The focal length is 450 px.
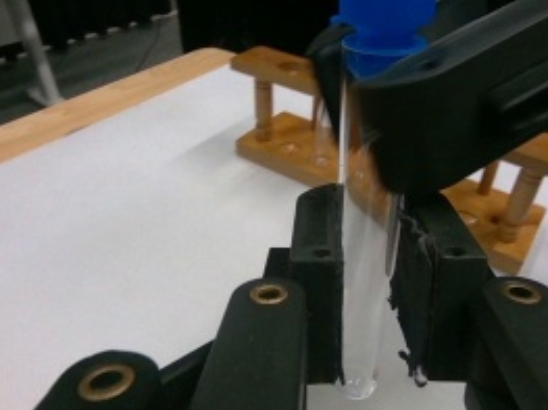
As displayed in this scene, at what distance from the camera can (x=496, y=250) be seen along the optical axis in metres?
0.280

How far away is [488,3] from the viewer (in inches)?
4.28

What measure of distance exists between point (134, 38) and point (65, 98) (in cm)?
68.1

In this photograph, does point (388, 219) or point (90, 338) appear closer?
point (388, 219)

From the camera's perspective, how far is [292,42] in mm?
1232

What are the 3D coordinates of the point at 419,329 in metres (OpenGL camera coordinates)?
(0.026, -0.022, -0.078)

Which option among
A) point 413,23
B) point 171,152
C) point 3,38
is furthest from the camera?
point 3,38

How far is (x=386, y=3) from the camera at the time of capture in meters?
0.061

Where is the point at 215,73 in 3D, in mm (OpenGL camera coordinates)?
(-65, 149, -524)

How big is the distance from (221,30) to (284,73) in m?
1.160

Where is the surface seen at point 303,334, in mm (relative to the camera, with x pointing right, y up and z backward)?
(4, -18, -63)

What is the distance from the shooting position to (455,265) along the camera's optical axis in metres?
0.070

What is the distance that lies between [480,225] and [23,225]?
1.025 ft

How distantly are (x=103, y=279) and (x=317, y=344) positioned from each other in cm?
23.6

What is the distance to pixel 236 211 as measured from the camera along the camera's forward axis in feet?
1.099

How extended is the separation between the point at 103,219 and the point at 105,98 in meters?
0.232

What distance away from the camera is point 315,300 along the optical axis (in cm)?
7.7

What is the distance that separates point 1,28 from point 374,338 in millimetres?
1830

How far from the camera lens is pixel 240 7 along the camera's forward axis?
1291 millimetres

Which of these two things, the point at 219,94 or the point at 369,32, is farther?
the point at 219,94

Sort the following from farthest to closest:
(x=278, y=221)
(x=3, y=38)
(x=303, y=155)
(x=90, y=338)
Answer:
1. (x=3, y=38)
2. (x=303, y=155)
3. (x=278, y=221)
4. (x=90, y=338)

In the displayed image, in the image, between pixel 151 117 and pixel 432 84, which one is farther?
pixel 151 117

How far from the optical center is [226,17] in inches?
53.02
